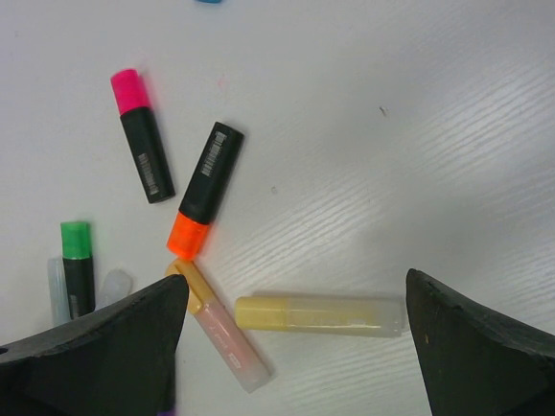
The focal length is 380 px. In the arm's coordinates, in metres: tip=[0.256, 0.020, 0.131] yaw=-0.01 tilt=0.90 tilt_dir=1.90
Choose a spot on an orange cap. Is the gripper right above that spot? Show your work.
Orange cap: pixel (187, 235)
Spot straight below the gripper: (367, 254)
Offset right in the picture ≈ -0.133 m
Offset up in the picture ≈ 0.013 m
Picture right, in the arm's axes = (cos(yaw), sin(yaw)) = (cos(-0.01), sin(-0.01)) = (1.000, -0.010)
Picture up, in the arm's axes = (-sin(yaw), cos(yaw)) = (0.010, 1.000)
Move = offset right × picture right + offset up × picture up = -0.133 × (1.000, -0.010) + 0.013 × (0.010, 1.000) = (-0.133, 0.014) m
Goal = tip + move = (0.256, 0.020) + (-0.133, 0.014) = (0.123, 0.034) m
Distance to move = √((-0.133)² + 0.014²) = 0.134 m
Lined up (within 0.02 m)? 0.134 ≥ 0.02, so no
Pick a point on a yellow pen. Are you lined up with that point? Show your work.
Yellow pen: pixel (321, 314)
Spot straight below the gripper: (367, 254)
Offset right in the picture ≈ -0.028 m
Offset up in the picture ≈ -0.039 m
Picture right, in the arm's axes = (cos(yaw), sin(yaw)) = (cos(-0.01), sin(-0.01)) = (1.000, -0.010)
Picture up, in the arm's axes = (-sin(yaw), cos(yaw)) = (0.010, 1.000)
Move = offset right × picture right + offset up × picture up = -0.028 × (1.000, -0.010) + (-0.039) × (0.010, 1.000) = (-0.028, -0.039) m
Goal = tip + move = (0.256, 0.020) + (-0.028, -0.039) = (0.228, -0.019) m
Distance to move = √((-0.028)² + (-0.039)²) = 0.048 m
Lined up (within 0.02 m)? 0.048 ≥ 0.02, so no
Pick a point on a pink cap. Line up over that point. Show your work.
Pink cap: pixel (127, 91)
Spot straight below the gripper: (367, 254)
Offset right in the picture ≈ -0.182 m
Offset up in the picture ≈ 0.125 m
Picture right, in the arm's axes = (cos(yaw), sin(yaw)) = (cos(-0.01), sin(-0.01)) = (1.000, -0.010)
Picture up, in the arm's axes = (-sin(yaw), cos(yaw)) = (0.010, 1.000)
Move = offset right × picture right + offset up × picture up = -0.182 × (1.000, -0.010) + 0.125 × (0.010, 1.000) = (-0.181, 0.127) m
Goal = tip + move = (0.256, 0.020) + (-0.181, 0.127) = (0.075, 0.147) m
Distance to move = √((-0.181)² + 0.127²) = 0.221 m
Lined up already (within 0.02 m)? 0.221 ≥ 0.02, so no
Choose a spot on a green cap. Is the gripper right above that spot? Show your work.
Green cap: pixel (75, 238)
Spot straight below the gripper: (367, 254)
Offset right in the picture ≈ -0.260 m
Offset up in the picture ≈ 0.009 m
Picture right, in the arm's axes = (cos(yaw), sin(yaw)) = (cos(-0.01), sin(-0.01)) = (1.000, -0.010)
Picture up, in the arm's axes = (-sin(yaw), cos(yaw)) = (0.010, 1.000)
Move = offset right × picture right + offset up × picture up = -0.260 × (1.000, -0.010) + 0.009 × (0.010, 1.000) = (-0.260, 0.012) m
Goal = tip + move = (0.256, 0.020) + (-0.260, 0.012) = (-0.004, 0.032) m
Distance to move = √((-0.260)² + 0.012²) = 0.260 m
Lined up (within 0.02 m)? 0.260 ≥ 0.02, so no
